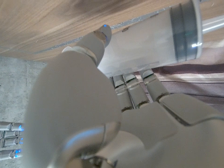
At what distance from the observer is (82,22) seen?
0.266 meters

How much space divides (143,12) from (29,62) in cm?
83.6

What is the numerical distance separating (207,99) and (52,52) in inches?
27.34

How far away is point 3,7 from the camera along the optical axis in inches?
8.74

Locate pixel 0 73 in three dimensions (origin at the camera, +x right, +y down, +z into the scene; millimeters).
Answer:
(-648, -58, 659)

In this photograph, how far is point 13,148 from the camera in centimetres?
26.0

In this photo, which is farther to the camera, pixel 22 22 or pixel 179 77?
pixel 179 77

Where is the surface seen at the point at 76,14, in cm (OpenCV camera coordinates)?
(-7.7, -13.8, 23.8)

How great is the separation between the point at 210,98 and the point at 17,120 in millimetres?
1048

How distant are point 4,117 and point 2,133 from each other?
582 mm

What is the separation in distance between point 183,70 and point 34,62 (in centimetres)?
92.6

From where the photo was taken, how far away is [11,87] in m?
0.697

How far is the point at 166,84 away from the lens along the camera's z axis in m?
0.426

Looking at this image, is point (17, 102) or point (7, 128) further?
point (17, 102)

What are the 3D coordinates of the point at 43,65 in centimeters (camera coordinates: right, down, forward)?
(-51.1, -12.9, 82.8)

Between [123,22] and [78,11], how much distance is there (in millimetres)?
105

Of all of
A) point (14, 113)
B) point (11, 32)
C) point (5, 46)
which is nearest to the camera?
point (11, 32)

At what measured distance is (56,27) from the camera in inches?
11.64

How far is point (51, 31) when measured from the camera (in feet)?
1.058

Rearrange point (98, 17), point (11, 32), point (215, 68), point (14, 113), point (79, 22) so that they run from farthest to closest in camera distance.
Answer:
point (14, 113) > point (215, 68) > point (11, 32) > point (79, 22) > point (98, 17)

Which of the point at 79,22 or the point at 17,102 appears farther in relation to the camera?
the point at 17,102

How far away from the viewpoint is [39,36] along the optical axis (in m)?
0.359

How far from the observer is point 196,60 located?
38.5cm
